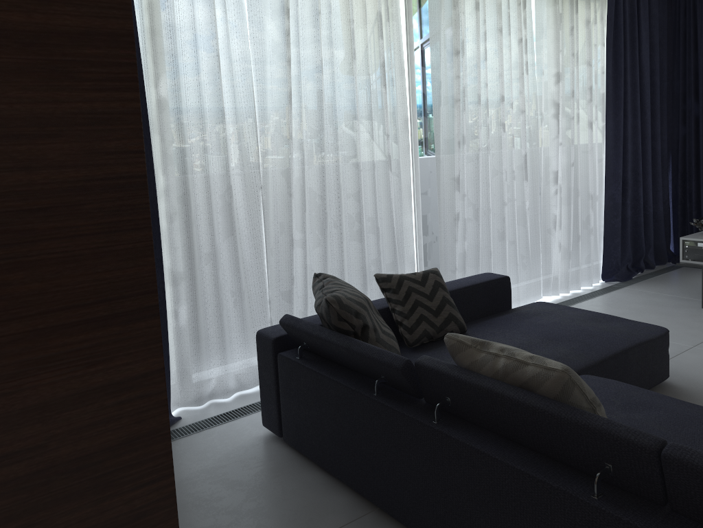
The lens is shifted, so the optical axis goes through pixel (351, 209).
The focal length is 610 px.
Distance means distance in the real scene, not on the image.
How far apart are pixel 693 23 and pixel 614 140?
1447mm

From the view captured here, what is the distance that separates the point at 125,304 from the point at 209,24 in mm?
2173

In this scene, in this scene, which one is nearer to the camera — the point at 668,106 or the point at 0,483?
the point at 0,483

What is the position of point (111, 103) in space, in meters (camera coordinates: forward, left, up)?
(1.22, 0.48, 0.21)

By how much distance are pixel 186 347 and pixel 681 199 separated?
4.96 metres

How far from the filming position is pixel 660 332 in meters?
3.10

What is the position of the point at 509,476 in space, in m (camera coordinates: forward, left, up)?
(1.65, -0.43, -0.73)

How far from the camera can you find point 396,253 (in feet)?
12.8

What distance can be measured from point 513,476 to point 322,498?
936 millimetres

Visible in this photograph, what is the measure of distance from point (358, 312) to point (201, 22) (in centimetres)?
173

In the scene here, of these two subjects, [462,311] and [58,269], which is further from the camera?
[462,311]

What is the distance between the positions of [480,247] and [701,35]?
10.5 feet

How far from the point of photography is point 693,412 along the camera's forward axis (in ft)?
7.13

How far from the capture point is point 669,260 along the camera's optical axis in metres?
6.05

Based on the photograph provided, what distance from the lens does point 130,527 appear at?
4.23 feet

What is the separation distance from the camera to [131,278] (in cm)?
126

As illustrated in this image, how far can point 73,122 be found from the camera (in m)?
1.18

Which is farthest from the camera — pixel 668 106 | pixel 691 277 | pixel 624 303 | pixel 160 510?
pixel 668 106

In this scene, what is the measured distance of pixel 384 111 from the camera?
3.79m

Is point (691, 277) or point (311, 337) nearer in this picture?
point (311, 337)

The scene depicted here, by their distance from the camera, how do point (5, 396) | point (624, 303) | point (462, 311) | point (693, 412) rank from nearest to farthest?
1. point (5, 396)
2. point (693, 412)
3. point (462, 311)
4. point (624, 303)

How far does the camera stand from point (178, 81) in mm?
2993

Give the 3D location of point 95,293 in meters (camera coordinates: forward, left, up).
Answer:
(1.22, 0.52, -0.17)
